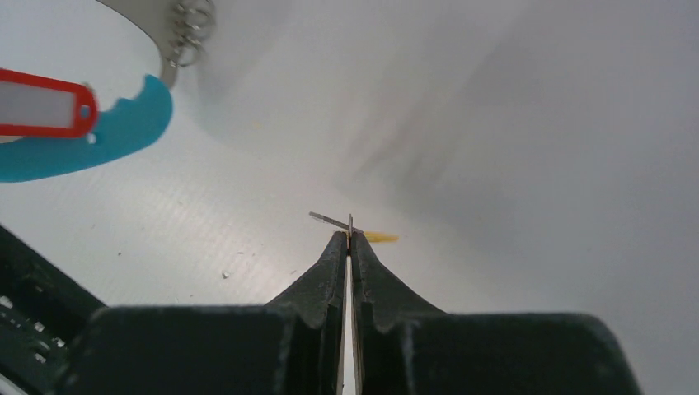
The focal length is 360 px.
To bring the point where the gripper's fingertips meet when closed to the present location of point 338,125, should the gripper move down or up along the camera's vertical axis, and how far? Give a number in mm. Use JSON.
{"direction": "up", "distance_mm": 63}

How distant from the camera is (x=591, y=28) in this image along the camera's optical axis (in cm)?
21.0

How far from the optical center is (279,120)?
225mm

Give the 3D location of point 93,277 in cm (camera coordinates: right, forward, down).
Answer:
(-17.9, 24.1, 5.5)

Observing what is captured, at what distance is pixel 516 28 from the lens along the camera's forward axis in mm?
213

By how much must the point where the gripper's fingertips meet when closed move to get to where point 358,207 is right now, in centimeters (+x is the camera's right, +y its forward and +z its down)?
(0.6, 7.7, -1.1)

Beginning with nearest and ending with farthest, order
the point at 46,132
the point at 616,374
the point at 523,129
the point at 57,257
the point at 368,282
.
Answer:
1. the point at 616,374
2. the point at 368,282
3. the point at 46,132
4. the point at 523,129
5. the point at 57,257

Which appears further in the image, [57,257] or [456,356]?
[57,257]

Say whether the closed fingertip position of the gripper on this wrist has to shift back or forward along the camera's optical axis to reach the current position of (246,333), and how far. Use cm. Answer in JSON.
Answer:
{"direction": "back", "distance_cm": 11.7}

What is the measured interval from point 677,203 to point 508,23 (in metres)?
0.152

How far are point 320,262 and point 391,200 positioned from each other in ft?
0.405

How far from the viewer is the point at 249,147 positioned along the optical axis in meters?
0.227

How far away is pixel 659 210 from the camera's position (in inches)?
8.50

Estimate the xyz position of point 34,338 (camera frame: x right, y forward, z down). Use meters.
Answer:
(-0.223, 0.246, 0.099)

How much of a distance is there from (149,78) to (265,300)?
0.162 meters

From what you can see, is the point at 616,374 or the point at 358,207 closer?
the point at 616,374

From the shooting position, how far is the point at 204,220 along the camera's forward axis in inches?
9.18

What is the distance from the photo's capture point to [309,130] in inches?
8.84

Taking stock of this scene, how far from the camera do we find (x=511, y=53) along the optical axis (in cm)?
21.4

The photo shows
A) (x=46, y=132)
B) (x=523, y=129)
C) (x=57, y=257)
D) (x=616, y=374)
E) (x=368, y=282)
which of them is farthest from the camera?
(x=57, y=257)

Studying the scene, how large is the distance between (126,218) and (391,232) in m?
0.177

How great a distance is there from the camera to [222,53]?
22.4 centimetres

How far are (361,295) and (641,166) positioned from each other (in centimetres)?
22.3

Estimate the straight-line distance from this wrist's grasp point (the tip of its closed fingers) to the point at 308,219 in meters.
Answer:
0.084

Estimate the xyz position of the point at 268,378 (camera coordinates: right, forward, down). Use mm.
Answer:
(-7, 30, 15)

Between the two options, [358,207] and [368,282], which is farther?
[358,207]

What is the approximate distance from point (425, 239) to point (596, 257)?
10.7cm
